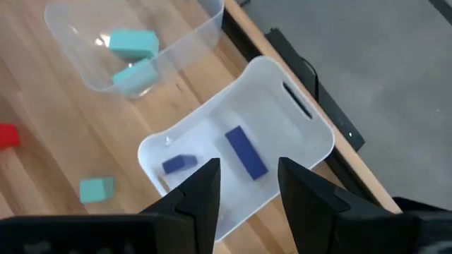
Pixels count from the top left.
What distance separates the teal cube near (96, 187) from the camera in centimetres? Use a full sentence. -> The teal cube near (96, 187) is at a depth of 30.1 cm.
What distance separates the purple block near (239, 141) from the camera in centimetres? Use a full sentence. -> The purple block near (239, 141) is at a depth of 31.8 cm.
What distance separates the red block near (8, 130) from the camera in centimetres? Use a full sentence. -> The red block near (8, 130) is at a depth of 32.6 cm.
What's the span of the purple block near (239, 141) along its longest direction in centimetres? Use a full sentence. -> Judging from the image, the purple block near (239, 141) is about 7.5 cm long.
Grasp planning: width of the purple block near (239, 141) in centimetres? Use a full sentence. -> The purple block near (239, 141) measures 2.4 cm across.
